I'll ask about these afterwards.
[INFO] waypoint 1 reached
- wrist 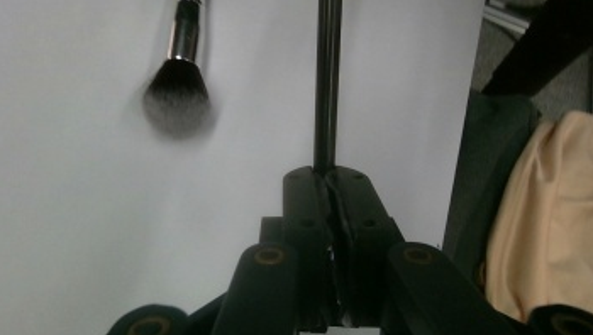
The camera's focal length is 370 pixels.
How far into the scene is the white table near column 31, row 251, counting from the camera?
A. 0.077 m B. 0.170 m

B

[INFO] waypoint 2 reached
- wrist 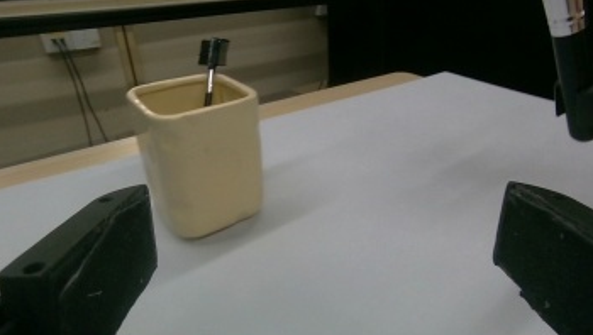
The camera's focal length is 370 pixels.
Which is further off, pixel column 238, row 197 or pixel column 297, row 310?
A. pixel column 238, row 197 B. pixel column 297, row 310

A

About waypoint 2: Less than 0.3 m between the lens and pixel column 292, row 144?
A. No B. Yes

A

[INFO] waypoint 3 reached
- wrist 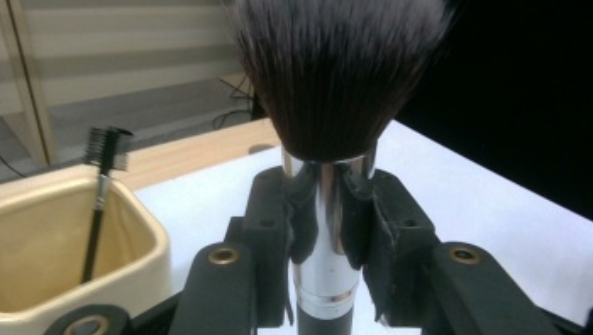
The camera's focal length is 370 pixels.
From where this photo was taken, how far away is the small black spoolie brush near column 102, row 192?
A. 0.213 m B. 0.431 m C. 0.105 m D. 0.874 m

A

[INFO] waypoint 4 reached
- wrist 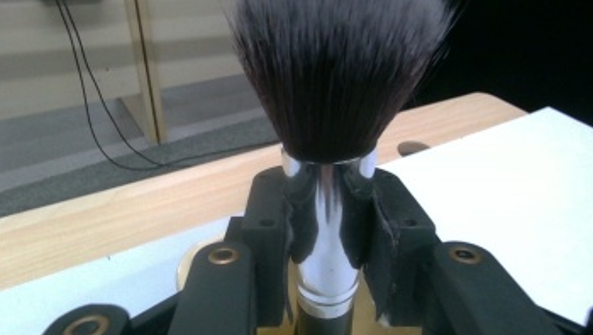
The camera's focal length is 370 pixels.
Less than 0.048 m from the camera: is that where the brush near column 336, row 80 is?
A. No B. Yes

A

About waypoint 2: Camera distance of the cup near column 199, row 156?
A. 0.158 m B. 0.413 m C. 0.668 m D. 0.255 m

D

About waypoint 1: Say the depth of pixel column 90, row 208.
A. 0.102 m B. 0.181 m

B

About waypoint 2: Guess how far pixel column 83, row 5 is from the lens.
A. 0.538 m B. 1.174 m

B

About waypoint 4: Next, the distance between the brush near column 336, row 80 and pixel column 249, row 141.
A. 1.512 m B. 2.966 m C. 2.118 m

A

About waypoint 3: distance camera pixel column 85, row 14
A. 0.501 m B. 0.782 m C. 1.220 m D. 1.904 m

C

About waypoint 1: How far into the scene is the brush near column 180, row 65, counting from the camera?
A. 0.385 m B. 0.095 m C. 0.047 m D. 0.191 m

D

